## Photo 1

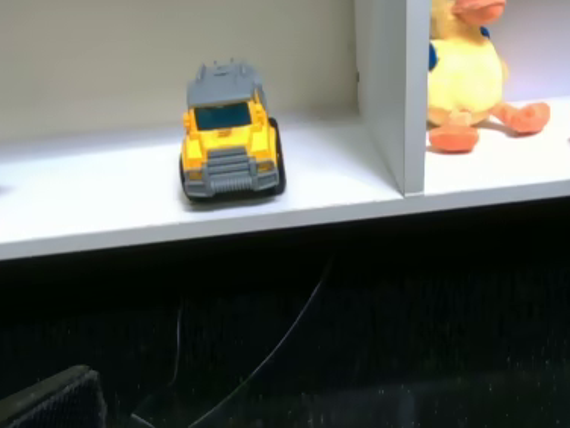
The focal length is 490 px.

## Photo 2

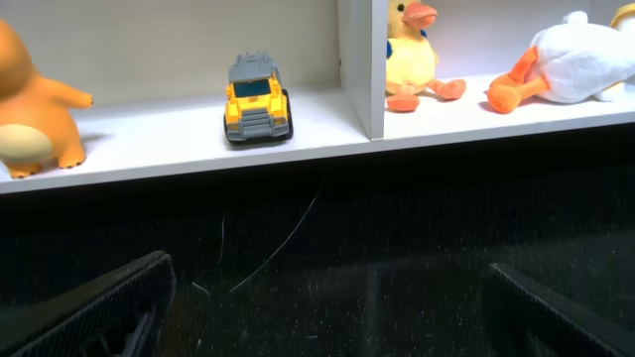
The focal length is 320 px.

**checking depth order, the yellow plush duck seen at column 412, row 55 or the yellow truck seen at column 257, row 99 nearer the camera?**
the yellow truck

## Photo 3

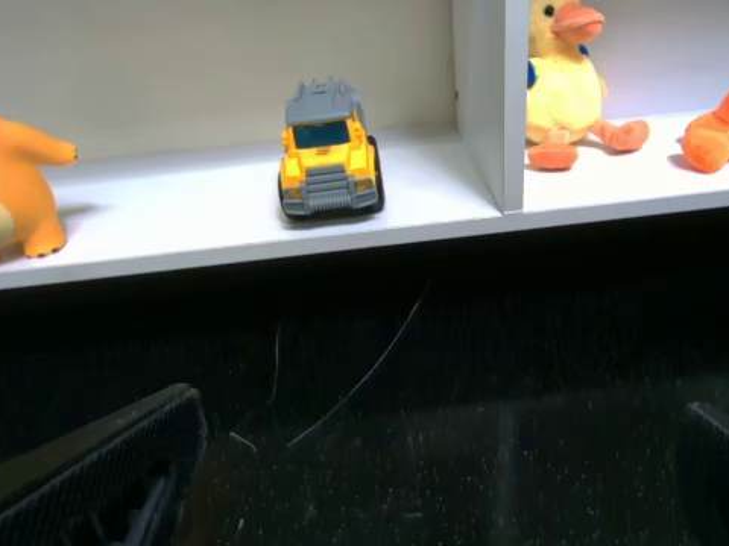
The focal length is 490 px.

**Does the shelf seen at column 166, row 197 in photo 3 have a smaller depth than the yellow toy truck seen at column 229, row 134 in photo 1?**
no

